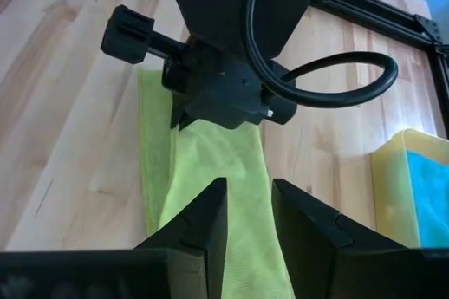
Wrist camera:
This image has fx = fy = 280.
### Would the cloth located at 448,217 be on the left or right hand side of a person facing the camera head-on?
left

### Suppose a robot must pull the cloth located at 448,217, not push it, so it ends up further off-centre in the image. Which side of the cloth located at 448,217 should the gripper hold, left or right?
right

